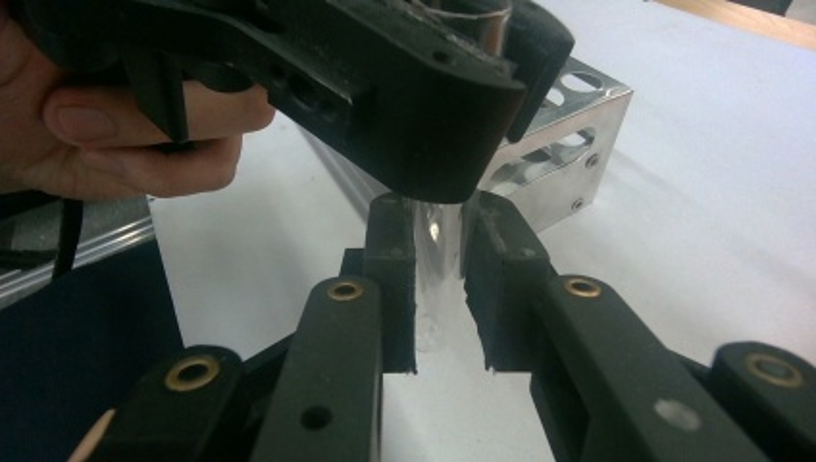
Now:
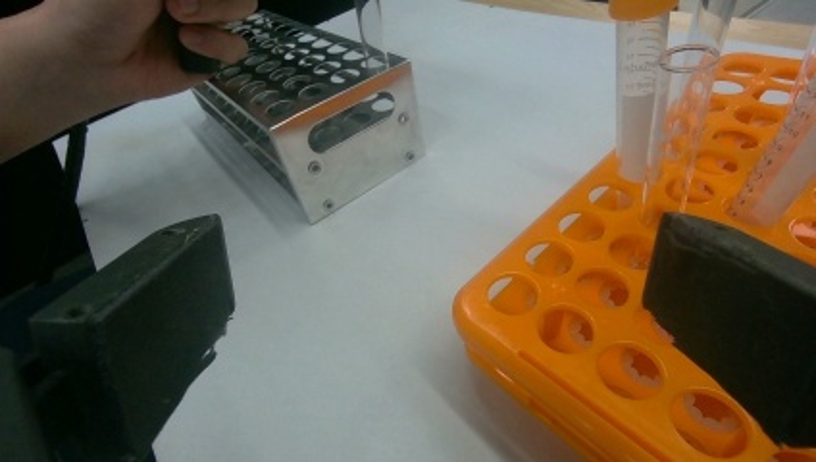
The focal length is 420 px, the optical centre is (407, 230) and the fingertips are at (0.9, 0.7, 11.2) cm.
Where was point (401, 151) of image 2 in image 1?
[572, 198]
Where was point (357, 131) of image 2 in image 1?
[542, 174]
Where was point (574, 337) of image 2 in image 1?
out of view
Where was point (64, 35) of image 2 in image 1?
out of view
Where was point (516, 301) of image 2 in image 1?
out of view
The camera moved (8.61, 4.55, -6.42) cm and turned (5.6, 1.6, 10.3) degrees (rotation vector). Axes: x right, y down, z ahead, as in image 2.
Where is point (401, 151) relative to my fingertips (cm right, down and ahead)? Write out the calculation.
Match in image 1: (572, 198)
Lens distortion: small
Corrected for the turn = (572, 198) rotated by (-5.6, -1.6, -10.3) degrees = (553, 212)
Parallax in x = 553 − 401 = 152 px
Pixels from centre = 553 − 407 = 146 px
Depth = (focal length × move right − pixels from centre × move ahead) / parallax = (420 × 8.61 − 146 × (-6.42)) / 152 = (3616.2 − (-937.32)) / 152 = 4553.52 / 152 = 30.0 cm
Right of the camera = (x − centre x) × depth / focal length = (401 − 407) × 30.0 / 420 = -0.4 cm
Down from the camera = (y − centre y) × depth / focal length = (151 − 230) × 30.0 / 420 = -5.6 cm
Offset = (right, down, depth) − fingertips = (-0.4, -5.6, 30.0) − (0.9, 0.7, 11.2) = (-1.3, -6.3, 18.8) cm
If I closed now, would that point be between the fingertips? no
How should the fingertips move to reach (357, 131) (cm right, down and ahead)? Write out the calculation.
Match in image 1: (542, 174)
Lens distortion: small
Corrected for the turn = (542, 174) rotated by (-5.6, -1.6, -10.3) degrees = (520, 194)
Parallax in x = 520 − 357 = 163 px
Pixels from centre = 520 − 407 = 113 px
Depth = (focal length × move right − pixels from centre × move ahead) / parallax = (420 × 8.61 − 113 × (-6.42)) / 163 = (3616.2 − (-725.46)) / 163 = 4341.66 / 163 = 26.6 cm
Right of the camera = (x − centre x) × depth / focal length = (357 − 407) × 26.6 / 420 = -3.2 cm
Down from the camera = (y − centre y) × depth / focal length = (131 − 230) × 26.6 / 420 = -6.3 cm
Offset = (right, down, depth) − fingertips = (-3.2, -6.3, 26.6) − (0.9, 0.7, 11.2) = (-4.1, -7.0, 15.4) cm
If I closed now, would that point be between the fingertips? no
